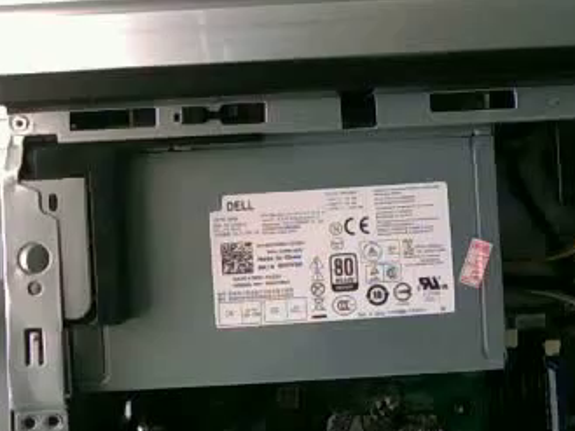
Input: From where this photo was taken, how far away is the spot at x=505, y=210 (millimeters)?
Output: I'd say 372 millimeters.
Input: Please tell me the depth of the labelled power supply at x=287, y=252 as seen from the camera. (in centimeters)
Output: Around 22.5 centimeters.
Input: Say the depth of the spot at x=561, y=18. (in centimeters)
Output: The camera is 37.3 centimeters from the spot at x=561, y=18.
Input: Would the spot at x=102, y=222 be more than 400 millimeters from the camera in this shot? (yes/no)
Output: no
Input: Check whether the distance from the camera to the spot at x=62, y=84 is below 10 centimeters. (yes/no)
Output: no
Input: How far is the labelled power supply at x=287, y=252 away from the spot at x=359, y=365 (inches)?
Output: roughly 1.7 inches
